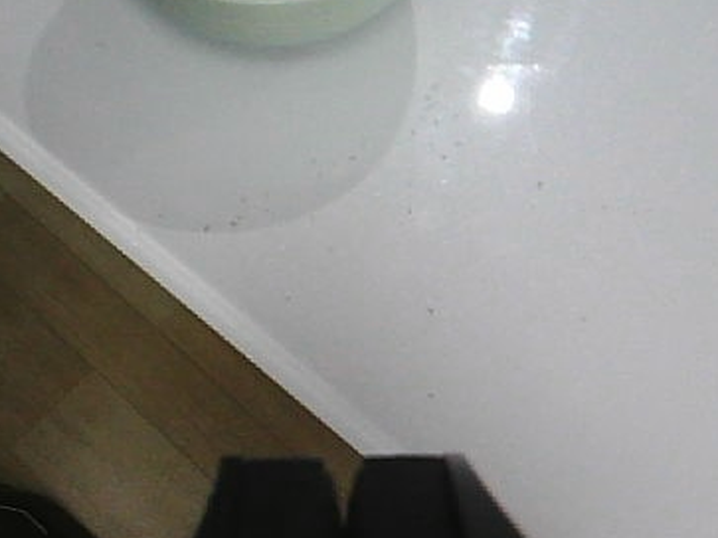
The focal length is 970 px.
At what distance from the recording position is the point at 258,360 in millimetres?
314

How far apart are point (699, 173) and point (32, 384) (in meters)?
0.992

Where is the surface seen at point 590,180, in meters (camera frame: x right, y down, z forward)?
(0.081, -0.031, 0.343)

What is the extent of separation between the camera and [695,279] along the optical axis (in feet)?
1.083

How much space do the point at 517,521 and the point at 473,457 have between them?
0.89 inches

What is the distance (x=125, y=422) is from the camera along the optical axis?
1160mm

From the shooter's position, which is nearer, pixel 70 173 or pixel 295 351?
pixel 295 351

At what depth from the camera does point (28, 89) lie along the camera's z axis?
349 millimetres

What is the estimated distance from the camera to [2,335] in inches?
47.14

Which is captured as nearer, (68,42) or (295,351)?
(295,351)

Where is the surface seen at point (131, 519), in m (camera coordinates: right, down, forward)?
(-0.263, 0.289, 1.121)

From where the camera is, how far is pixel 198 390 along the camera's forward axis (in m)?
1.174

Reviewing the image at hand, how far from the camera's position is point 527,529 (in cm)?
29.7

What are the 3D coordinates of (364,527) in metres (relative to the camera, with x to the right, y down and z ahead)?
(0.001, 0.027, 0.102)

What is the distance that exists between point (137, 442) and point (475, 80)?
895 millimetres

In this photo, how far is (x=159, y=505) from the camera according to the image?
112.7 centimetres

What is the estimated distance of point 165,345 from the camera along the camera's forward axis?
1193 millimetres

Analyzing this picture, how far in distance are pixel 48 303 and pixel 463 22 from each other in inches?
37.70

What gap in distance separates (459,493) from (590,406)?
21.7 centimetres

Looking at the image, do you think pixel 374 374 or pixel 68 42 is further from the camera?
pixel 68 42

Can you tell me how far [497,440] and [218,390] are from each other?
0.897m
